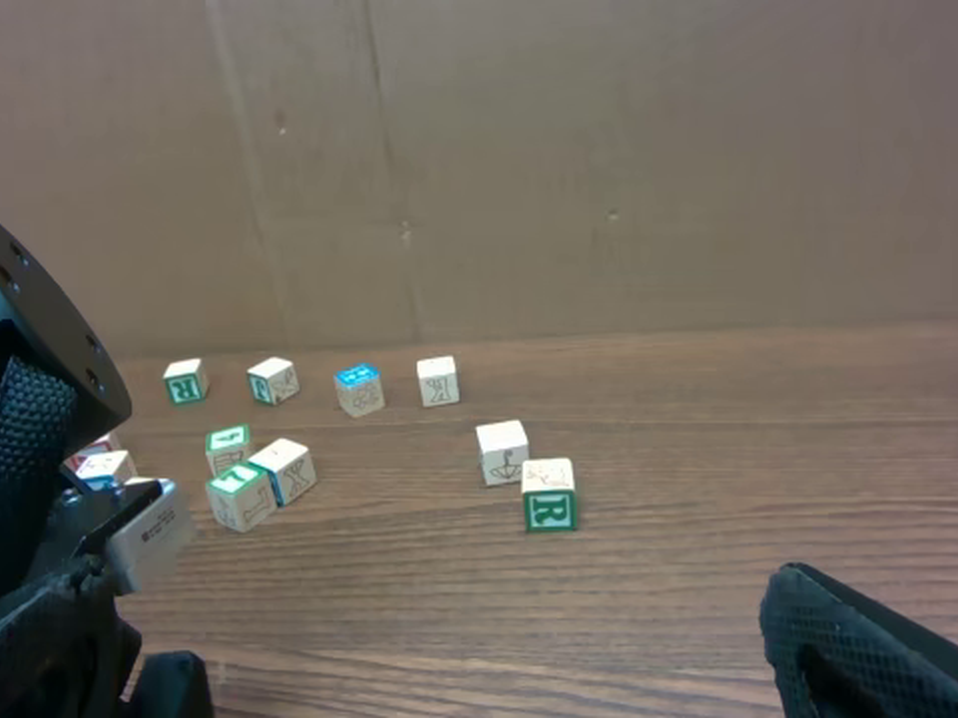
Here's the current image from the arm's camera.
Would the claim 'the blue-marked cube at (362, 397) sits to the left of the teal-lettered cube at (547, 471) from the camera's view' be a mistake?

no

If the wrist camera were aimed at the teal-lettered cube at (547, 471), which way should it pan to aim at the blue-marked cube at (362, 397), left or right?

left

